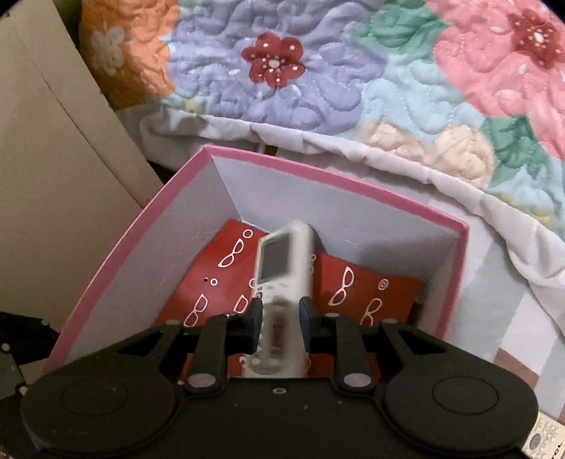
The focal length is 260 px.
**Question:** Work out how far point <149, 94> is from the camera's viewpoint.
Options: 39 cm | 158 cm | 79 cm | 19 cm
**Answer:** 19 cm

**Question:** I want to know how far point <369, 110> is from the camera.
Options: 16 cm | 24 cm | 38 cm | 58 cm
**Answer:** 16 cm

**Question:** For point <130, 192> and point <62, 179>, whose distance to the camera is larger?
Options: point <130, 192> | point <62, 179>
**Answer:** point <130, 192>

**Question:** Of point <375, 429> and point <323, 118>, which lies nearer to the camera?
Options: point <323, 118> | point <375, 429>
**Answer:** point <375, 429>

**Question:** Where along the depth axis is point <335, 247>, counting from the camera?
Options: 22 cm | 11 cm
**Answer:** 22 cm

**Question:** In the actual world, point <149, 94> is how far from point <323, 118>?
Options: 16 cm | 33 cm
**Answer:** 16 cm

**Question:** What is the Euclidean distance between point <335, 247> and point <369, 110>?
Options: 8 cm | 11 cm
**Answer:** 11 cm

